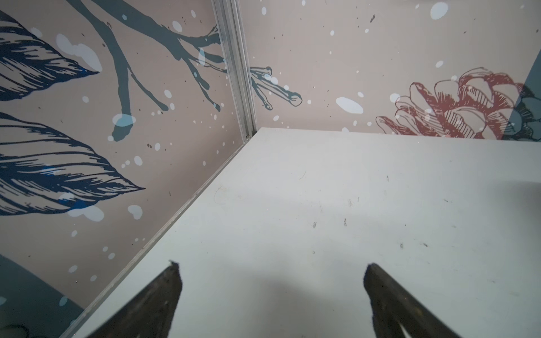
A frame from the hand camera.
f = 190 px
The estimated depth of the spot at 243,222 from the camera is twenty-eight centimetres.
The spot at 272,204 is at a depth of thirty centimetres.
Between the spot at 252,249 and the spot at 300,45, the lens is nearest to the spot at 252,249.
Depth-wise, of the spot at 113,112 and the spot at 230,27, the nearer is the spot at 113,112.
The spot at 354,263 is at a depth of twenty-one centimetres.
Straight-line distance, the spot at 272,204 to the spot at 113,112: twenty-six centimetres.
